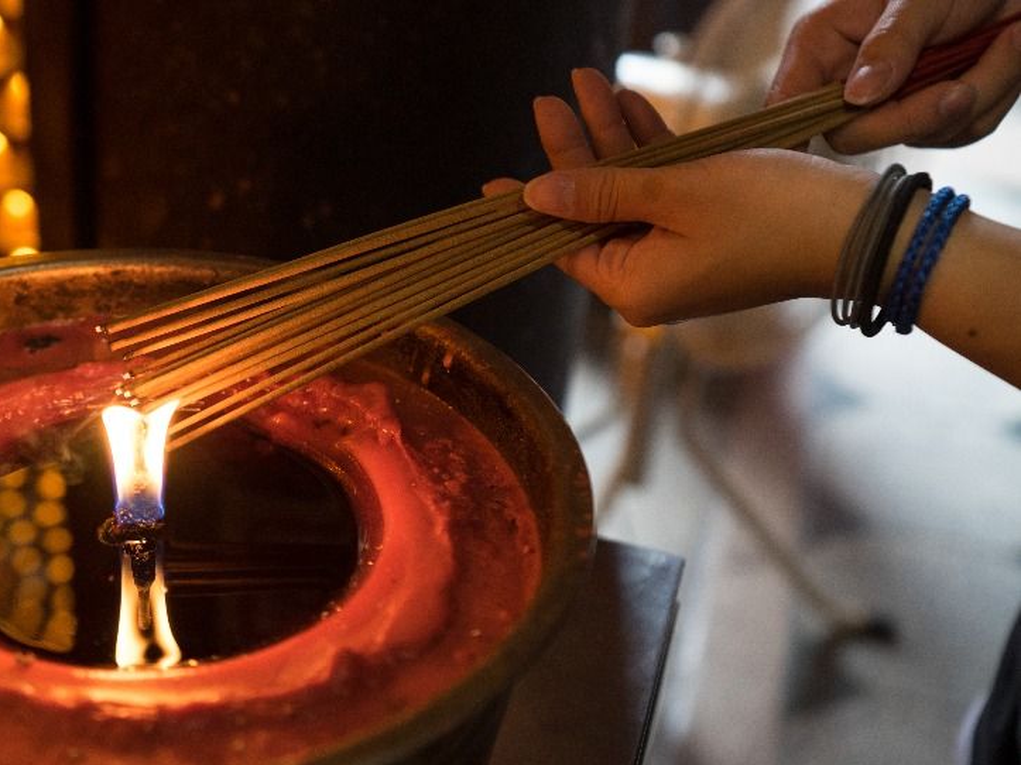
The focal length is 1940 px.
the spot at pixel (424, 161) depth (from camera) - 1.00 m
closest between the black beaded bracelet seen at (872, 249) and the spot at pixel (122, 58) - The black beaded bracelet seen at (872, 249)
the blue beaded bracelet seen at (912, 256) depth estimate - 0.76 m
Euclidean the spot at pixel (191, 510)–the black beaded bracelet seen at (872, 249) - 0.29 m
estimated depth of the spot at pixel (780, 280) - 0.78 m
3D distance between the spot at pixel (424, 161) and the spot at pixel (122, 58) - 0.17 m
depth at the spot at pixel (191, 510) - 0.72 m
